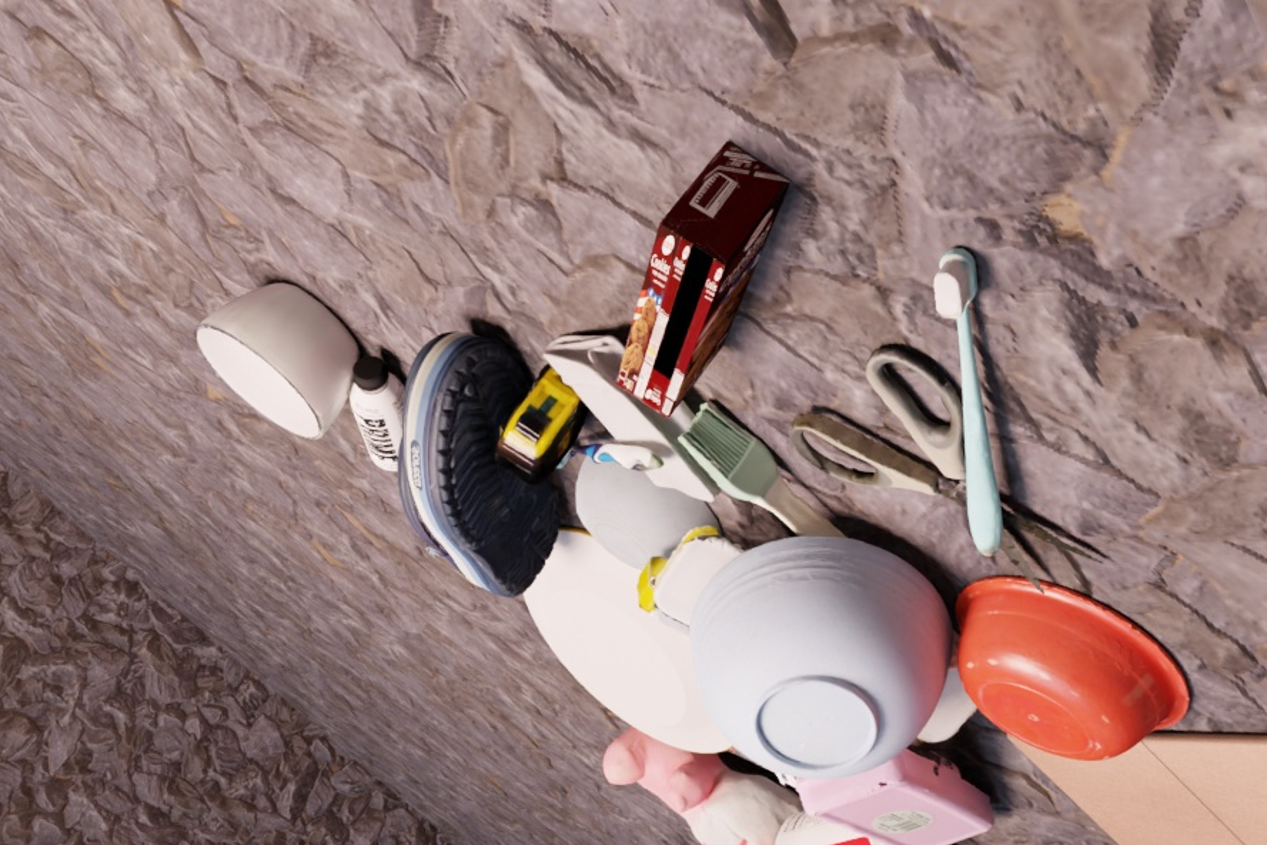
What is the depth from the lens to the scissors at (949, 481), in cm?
62.9
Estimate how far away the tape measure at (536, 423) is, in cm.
80.0
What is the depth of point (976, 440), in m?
0.560
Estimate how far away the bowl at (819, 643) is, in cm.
72.4
